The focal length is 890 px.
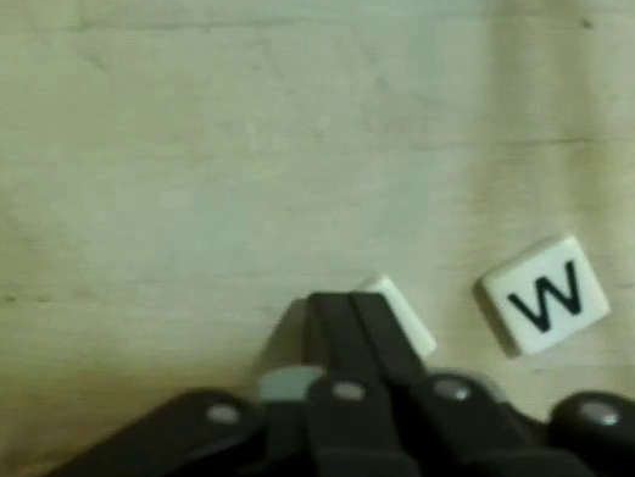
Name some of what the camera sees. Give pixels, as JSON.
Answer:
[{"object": "cream letter tile", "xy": [410, 315]}]

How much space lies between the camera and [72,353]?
17.0cm

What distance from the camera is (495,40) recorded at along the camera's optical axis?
0.547 ft

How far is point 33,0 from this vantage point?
0.148 m

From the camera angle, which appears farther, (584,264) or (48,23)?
(584,264)

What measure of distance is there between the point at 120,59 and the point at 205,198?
0.030 meters

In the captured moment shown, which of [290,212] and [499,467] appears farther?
[290,212]

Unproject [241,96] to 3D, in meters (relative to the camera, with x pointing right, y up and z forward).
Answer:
(-0.014, 0.025, 0.161)

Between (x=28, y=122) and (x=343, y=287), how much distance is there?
0.221 feet

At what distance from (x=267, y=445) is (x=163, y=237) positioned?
5.7 centimetres

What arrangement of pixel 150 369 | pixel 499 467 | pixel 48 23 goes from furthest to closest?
pixel 150 369 → pixel 48 23 → pixel 499 467

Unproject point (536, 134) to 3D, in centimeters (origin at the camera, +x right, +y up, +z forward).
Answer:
(4.0, 1.9, 17.4)

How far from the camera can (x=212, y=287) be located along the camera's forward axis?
0.561 feet

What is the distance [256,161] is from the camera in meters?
0.165

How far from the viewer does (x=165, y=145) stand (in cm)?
16.1

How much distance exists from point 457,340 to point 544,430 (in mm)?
53

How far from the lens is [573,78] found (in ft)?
0.563

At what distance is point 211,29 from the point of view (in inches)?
6.14
